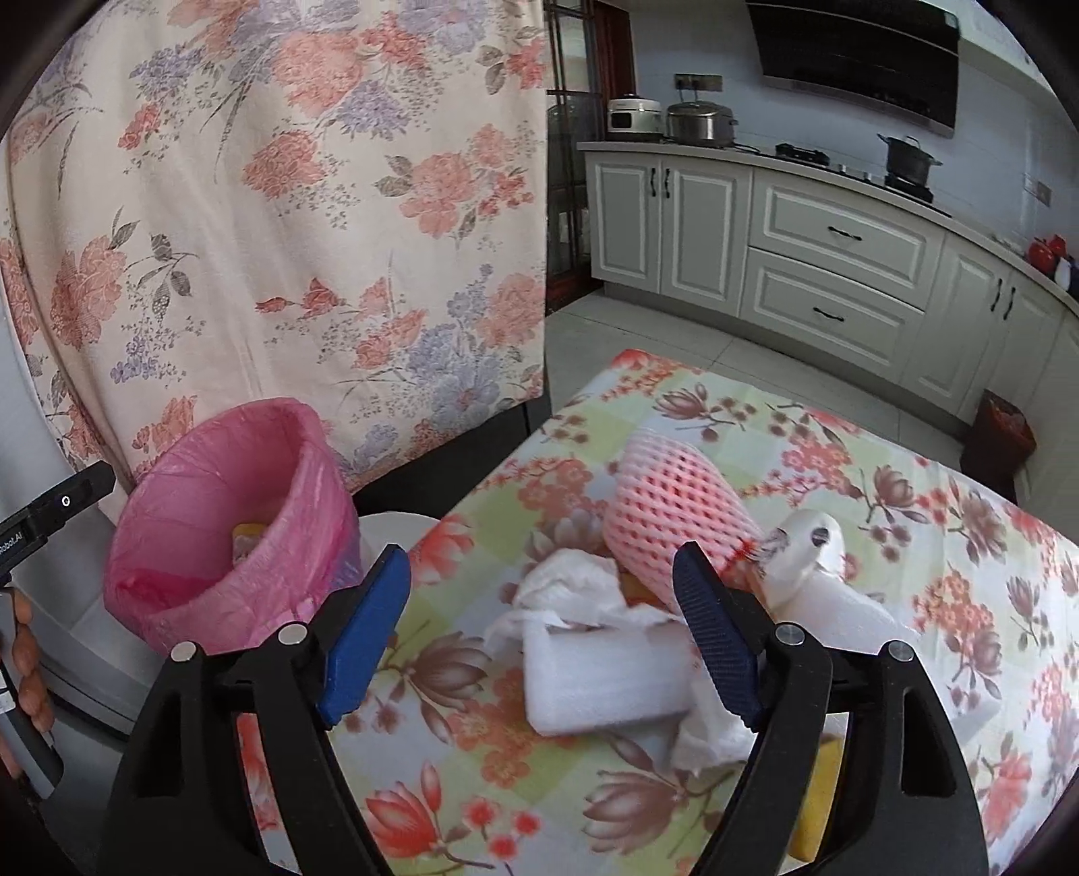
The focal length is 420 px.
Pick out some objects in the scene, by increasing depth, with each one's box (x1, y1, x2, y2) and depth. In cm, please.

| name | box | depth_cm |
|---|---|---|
| white foam block | [523, 619, 693, 736] | 17.3 |
| crumpled white tissue | [485, 549, 693, 735] | 18.2 |
| pink foam fruit net | [604, 429, 761, 614] | 21.6 |
| pink trash bin | [104, 398, 361, 654] | 23.9 |
| white rice cooker | [608, 95, 664, 142] | 138.9 |

